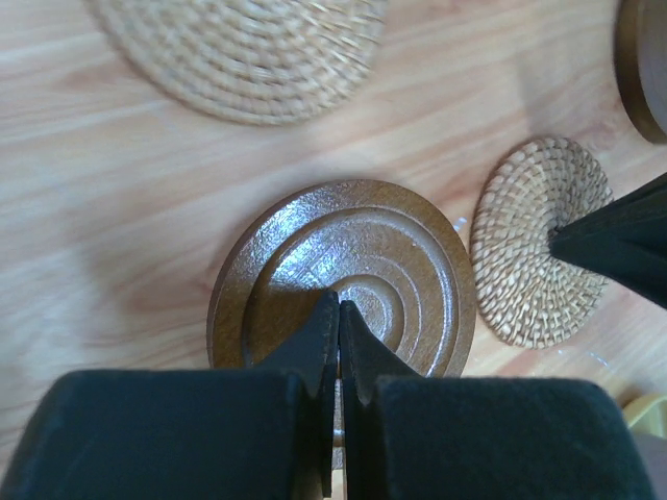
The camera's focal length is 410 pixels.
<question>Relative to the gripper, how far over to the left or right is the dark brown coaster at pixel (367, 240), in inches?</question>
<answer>Probably 0.4 inches right.</answer>
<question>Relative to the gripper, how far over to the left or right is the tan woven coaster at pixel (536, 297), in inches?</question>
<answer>Probably 4.0 inches right.</answer>
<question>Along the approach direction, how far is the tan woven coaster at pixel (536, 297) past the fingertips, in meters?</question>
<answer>That'd be 0.038 meters.</answer>
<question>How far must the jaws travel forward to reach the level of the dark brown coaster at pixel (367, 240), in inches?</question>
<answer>0.7 inches ahead.</answer>
